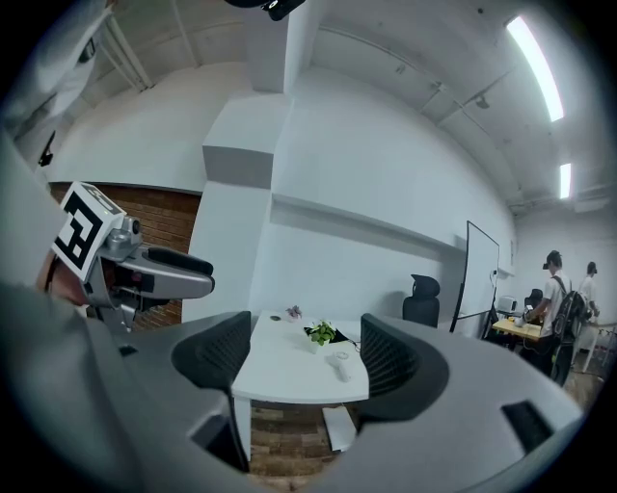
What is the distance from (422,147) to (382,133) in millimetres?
499

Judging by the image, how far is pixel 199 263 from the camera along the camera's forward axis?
187 mm

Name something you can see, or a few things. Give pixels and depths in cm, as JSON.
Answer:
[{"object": "fan", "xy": [339, 361], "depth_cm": 44.1}]

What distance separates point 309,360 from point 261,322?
346mm

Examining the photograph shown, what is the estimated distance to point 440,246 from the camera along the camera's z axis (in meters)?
1.14

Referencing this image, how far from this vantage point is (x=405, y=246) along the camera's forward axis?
109.8 centimetres

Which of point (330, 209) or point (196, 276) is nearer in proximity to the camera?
point (196, 276)

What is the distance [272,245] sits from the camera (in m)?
0.95

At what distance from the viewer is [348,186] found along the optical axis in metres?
0.88

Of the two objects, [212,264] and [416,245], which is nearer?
[212,264]

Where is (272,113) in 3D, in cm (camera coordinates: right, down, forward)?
(-20.1, -74.1, 64.4)

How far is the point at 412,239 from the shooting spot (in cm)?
111.2

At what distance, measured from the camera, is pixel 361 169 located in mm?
902

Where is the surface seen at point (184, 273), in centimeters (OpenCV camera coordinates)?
(-12.2, 3.0, 11.7)

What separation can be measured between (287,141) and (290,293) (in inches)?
40.10

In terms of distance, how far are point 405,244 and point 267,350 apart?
1234 mm

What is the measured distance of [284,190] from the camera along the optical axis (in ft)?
2.67
